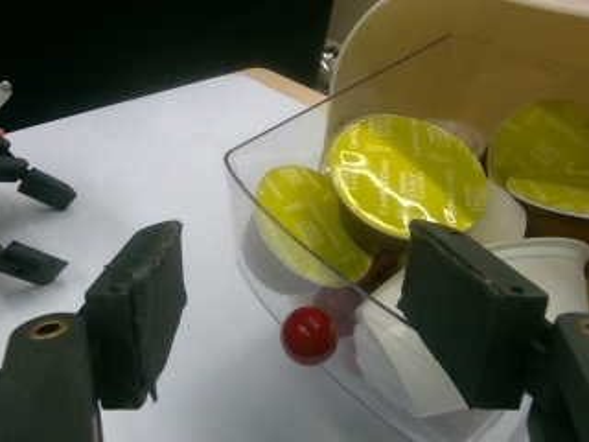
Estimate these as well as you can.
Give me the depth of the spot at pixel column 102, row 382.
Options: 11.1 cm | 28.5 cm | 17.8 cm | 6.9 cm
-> 6.9 cm
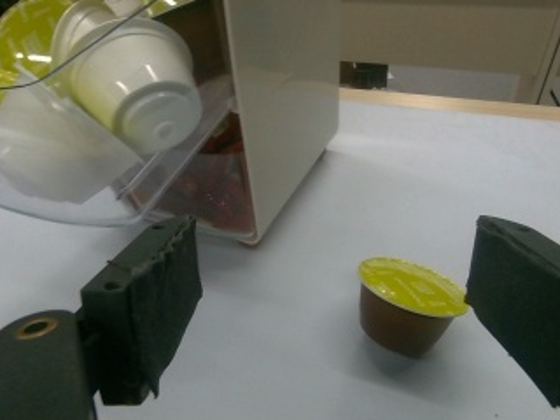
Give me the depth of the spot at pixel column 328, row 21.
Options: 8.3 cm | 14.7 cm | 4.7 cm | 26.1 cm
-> 26.1 cm
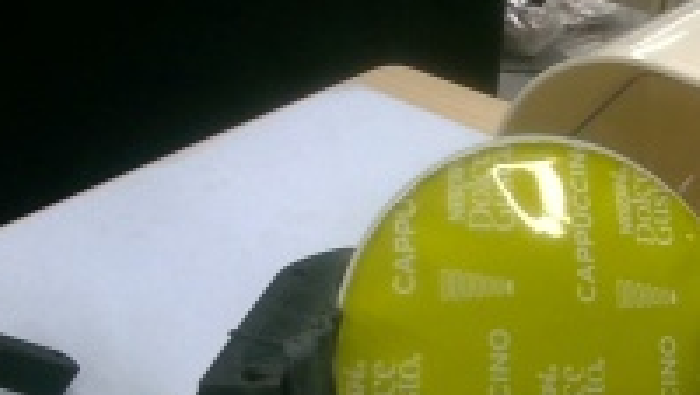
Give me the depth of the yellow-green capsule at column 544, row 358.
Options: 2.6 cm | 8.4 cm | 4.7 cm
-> 8.4 cm
